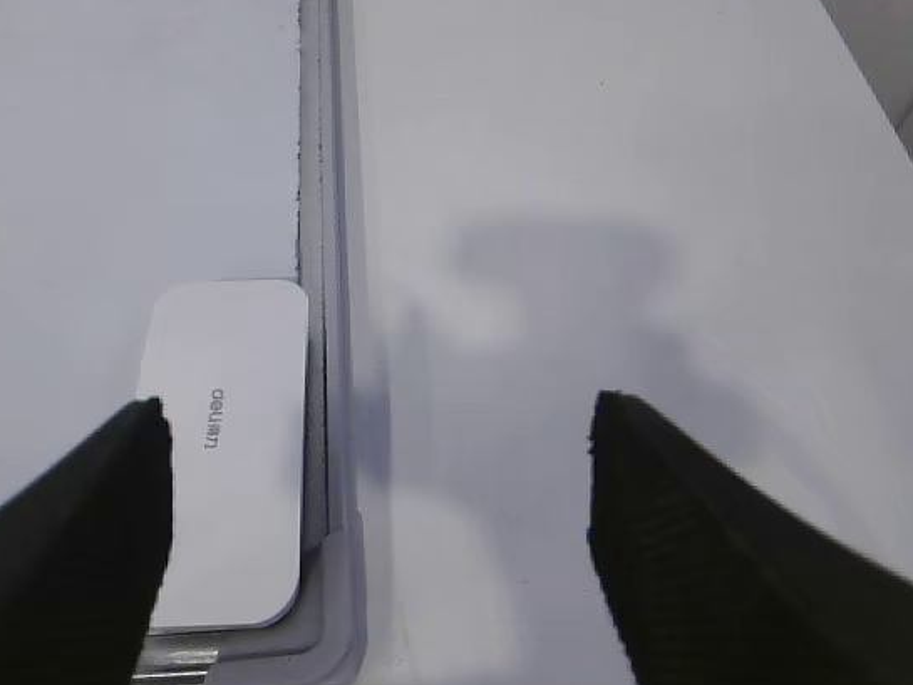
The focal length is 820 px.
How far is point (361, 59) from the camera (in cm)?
46.5
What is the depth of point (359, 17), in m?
0.49
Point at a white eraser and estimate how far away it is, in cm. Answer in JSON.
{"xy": [235, 441], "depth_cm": 28.1}
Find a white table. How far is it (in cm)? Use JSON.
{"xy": [600, 106], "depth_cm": 43.7}
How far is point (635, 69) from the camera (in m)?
0.45
